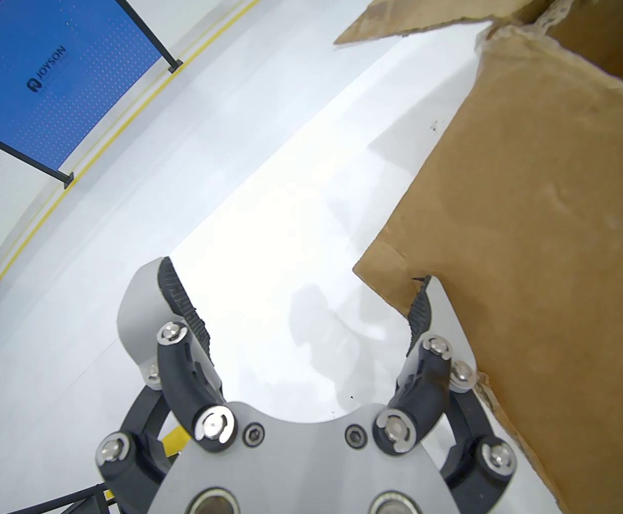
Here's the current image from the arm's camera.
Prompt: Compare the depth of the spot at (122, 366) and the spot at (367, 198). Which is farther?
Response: The spot at (122, 366).

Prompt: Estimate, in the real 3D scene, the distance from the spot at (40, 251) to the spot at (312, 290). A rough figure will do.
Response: 109 in.

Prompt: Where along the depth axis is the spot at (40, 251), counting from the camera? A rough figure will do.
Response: 71 in.

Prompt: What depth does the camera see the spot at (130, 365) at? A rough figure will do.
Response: 46 in.

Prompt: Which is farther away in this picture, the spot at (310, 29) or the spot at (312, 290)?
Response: The spot at (310, 29).

